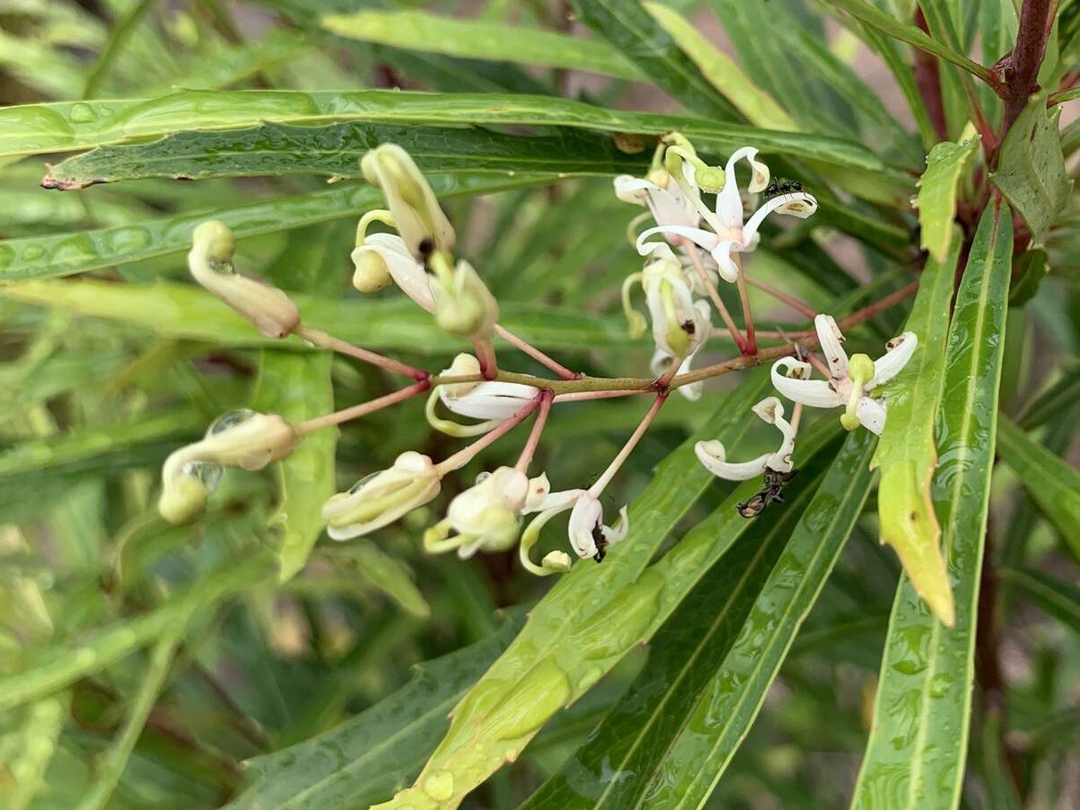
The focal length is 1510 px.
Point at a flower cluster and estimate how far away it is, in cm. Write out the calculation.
Pixel: (501, 403)
Opposite edges: (167, 463), (912, 343)
Size in pixels = sqrt((912 - 167)**2 + (463 - 343)**2) = 755 px
Actual size ~ 9.0 cm
Distance = focal length * actual size / size in pixels = 1510 * 9.0 / 755 = 18.0 cm
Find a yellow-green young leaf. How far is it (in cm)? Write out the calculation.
Pixel: (919, 443)
Opposite edges: (919, 596), (952, 228)
Size in pixels = sqrt((952 - 919)**2 + (596 - 228)**2) = 369 px
Actual size ~ 4.1 cm
Distance = focal length * actual size / size in pixels = 1510 * 4.1 / 369 = 16.8 cm
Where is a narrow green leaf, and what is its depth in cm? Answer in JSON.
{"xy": [287, 803], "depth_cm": 23.2}
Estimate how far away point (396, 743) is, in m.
0.233
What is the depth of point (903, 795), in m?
0.165
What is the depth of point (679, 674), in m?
0.207
